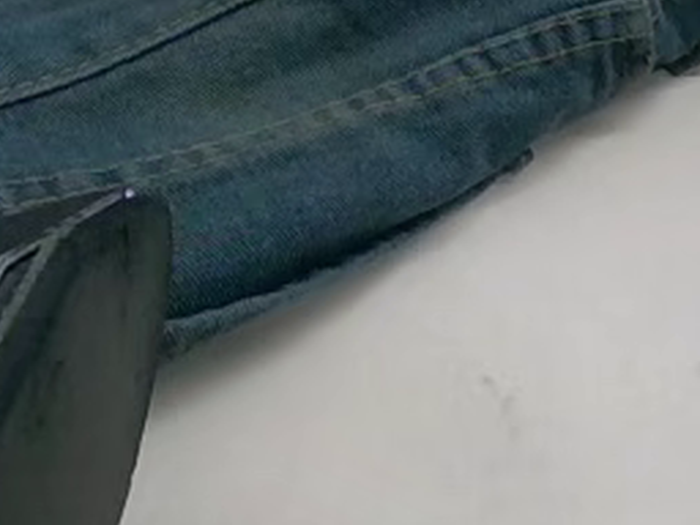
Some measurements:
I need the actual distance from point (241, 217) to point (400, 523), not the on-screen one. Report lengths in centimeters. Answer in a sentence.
The segment joining point (241, 217) and point (400, 523) has a length of 7.1 centimeters.
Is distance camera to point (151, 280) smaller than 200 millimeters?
yes
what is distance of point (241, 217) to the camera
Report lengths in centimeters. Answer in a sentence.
The distance between the lens and point (241, 217) is 22.4 centimeters.
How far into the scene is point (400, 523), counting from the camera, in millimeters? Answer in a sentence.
The range from the camera to point (400, 523) is 196 millimeters.
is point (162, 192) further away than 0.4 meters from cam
no
